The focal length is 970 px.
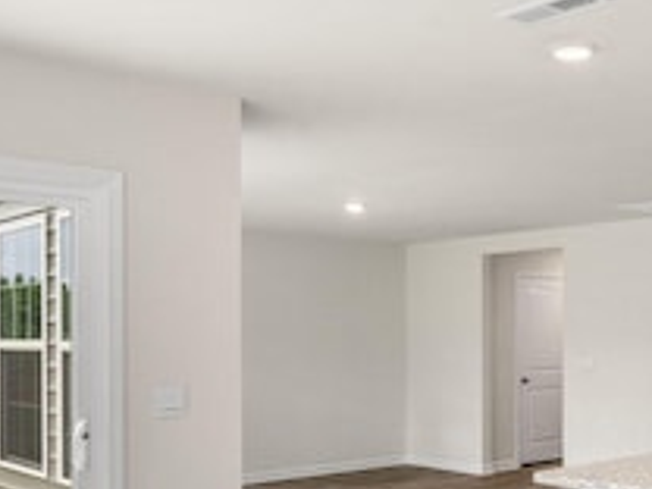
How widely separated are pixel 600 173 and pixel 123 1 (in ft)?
12.0

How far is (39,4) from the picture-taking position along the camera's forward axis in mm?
3267

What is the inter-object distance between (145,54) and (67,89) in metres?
0.36

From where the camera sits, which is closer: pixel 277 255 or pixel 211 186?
pixel 211 186

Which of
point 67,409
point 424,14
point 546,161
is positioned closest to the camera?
point 424,14

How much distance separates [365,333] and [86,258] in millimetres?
6307

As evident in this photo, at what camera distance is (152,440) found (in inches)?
154

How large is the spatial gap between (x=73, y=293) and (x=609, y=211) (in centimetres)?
510

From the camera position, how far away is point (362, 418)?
32.4 ft

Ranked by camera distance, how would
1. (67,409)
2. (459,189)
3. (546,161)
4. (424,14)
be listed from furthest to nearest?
(459,189), (546,161), (67,409), (424,14)

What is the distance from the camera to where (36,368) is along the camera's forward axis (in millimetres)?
3876

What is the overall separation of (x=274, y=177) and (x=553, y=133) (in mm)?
2097

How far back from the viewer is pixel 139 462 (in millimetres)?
3887

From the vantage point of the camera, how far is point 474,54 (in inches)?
140

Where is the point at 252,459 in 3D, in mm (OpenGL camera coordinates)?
(-640, -2000, -9114)

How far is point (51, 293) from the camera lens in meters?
3.88

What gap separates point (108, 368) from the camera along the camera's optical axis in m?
3.84

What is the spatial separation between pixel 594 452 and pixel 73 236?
6.04 metres

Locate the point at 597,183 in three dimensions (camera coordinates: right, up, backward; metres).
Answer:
(1.83, 0.42, -6.36)

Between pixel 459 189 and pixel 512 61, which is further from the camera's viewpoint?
pixel 459 189

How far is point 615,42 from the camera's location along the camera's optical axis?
11.0 feet

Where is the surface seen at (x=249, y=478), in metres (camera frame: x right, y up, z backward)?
(-0.67, -2.19, -9.16)

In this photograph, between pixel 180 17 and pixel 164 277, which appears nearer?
pixel 180 17
